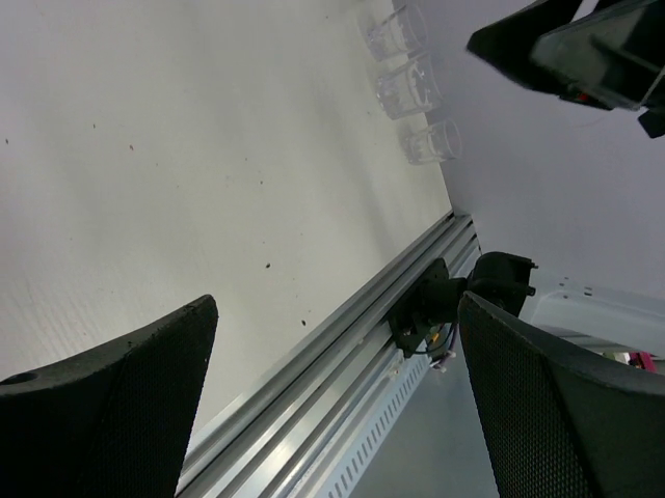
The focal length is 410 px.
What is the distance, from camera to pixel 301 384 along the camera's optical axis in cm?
38.9

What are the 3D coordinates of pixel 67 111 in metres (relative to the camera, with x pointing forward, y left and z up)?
(0.257, 0.174, 0.089)

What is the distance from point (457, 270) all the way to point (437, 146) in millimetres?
238

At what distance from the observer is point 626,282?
2.386 ft

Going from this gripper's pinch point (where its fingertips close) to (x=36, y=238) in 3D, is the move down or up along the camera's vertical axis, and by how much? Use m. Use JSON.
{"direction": "up", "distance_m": 0.026}

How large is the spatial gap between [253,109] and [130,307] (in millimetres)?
217

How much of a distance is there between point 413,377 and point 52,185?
46.4cm

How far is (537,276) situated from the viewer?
497 mm

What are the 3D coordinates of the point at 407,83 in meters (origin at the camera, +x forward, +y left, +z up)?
(0.574, -0.098, 0.237)

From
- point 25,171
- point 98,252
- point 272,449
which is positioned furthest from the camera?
point 272,449

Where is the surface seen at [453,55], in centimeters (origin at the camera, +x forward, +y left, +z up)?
(73.0, -20.8, 35.4)

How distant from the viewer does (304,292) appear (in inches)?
16.12

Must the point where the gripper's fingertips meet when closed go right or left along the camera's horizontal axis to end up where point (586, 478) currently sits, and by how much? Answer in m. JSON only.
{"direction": "right", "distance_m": 0.046}

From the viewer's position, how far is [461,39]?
713 millimetres

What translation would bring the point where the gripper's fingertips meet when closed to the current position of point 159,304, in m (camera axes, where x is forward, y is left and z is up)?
(0.138, 0.125, -0.019)

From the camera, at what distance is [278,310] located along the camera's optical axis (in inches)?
14.87

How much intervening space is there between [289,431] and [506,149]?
62.5 cm

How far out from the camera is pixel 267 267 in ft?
1.229

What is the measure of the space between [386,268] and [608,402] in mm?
477

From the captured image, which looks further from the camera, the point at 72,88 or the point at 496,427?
the point at 72,88

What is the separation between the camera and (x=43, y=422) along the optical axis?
0.063 metres

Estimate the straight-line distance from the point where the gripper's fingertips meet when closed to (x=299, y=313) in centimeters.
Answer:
25.6

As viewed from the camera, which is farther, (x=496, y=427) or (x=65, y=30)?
(x=65, y=30)

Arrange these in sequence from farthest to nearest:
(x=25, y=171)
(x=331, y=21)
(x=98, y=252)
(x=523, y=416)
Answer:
(x=331, y=21), (x=98, y=252), (x=25, y=171), (x=523, y=416)

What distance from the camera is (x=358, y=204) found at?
1.674ft

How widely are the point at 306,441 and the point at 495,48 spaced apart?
0.370m

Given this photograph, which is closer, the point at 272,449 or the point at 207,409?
the point at 207,409
